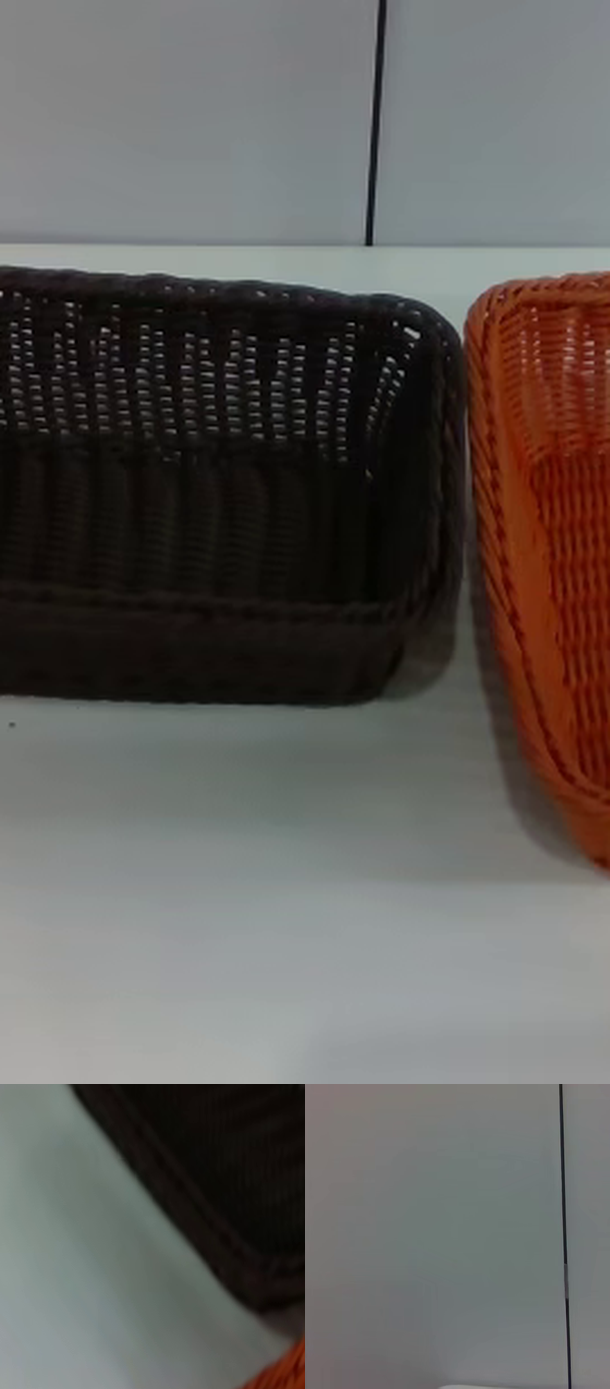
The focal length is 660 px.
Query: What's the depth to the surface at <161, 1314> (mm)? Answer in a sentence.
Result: The surface at <161, 1314> appears at a camera distance of 406 mm.
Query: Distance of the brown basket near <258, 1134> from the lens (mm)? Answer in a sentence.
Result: The distance between the lens and the brown basket near <258, 1134> is 463 mm.
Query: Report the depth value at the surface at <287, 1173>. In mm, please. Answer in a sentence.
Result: By my estimate, the surface at <287, 1173> is 447 mm from the camera.
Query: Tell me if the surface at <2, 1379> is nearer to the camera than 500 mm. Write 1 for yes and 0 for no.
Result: 1
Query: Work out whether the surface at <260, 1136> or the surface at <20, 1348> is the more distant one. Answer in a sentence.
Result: Between the surface at <260, 1136> and the surface at <20, 1348>, the object deeper in the scene is the surface at <260, 1136>.
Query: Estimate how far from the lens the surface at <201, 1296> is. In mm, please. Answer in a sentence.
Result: The surface at <201, 1296> has a depth from the camera of 412 mm.
